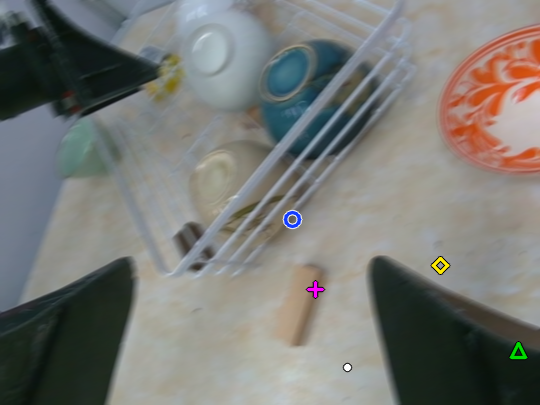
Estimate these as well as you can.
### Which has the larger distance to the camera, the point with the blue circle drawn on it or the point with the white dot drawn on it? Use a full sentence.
Looking at the point with the blue circle drawn on it and the point with the white dot drawn on it, the one further back is the point with the blue circle drawn on it.

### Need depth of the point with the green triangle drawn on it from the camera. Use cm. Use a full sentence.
From the viewpoint of this photo, the point with the green triangle drawn on it is 7 cm away.

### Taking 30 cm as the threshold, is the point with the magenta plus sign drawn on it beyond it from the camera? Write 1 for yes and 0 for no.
1

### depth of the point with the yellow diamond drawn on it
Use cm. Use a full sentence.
The distance between the lens and the point with the yellow diamond drawn on it is 33 cm.

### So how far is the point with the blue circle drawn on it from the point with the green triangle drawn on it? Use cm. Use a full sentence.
In the real scene, the point with the blue circle drawn on it and the point with the green triangle drawn on it are separated by 36 cm, point to point.

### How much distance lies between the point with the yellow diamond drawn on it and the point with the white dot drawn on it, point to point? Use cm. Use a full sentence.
The distance from the point with the yellow diamond drawn on it to the point with the white dot drawn on it is 12 cm.

